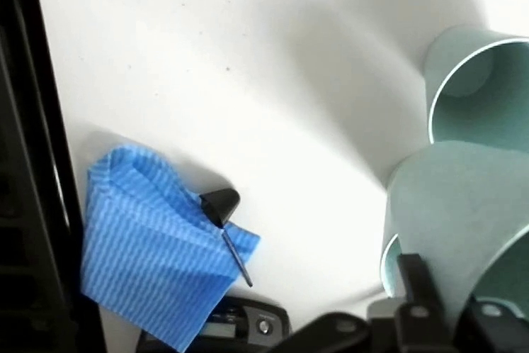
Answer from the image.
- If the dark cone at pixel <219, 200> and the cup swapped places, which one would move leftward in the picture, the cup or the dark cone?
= the cup
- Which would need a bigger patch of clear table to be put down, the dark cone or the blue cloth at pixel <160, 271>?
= the blue cloth
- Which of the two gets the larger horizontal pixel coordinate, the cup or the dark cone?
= the cup
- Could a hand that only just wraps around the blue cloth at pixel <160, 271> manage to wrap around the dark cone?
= yes
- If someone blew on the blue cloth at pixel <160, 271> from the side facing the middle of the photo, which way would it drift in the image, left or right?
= left
